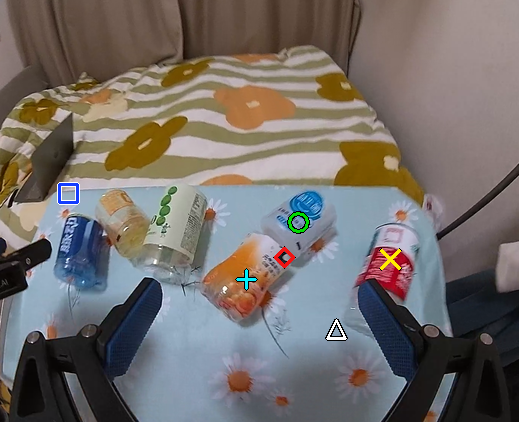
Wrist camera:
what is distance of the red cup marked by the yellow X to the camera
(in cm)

The camera depth at the red cup marked by the yellow X is 21.8 centimetres.

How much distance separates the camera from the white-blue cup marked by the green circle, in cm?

The distance from the camera to the white-blue cup marked by the green circle is 24.4 centimetres.

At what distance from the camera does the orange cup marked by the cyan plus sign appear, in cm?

In this image, the depth of the orange cup marked by the cyan plus sign is roughly 21.3 centimetres.

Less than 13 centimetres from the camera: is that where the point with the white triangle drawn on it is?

Nope.

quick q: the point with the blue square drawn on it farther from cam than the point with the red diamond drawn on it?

Yep.

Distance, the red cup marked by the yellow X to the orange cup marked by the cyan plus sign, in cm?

Going straight from the red cup marked by the yellow X to the orange cup marked by the cyan plus sign covers 15.4 centimetres.

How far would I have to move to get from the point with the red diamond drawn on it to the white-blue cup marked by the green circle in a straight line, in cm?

The segment joining the point with the red diamond drawn on it and the white-blue cup marked by the green circle has a length of 4.0 centimetres.

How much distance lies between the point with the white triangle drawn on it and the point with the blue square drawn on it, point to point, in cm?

As the crow flies, the point with the white triangle drawn on it to the point with the blue square drawn on it is 51.1 centimetres.

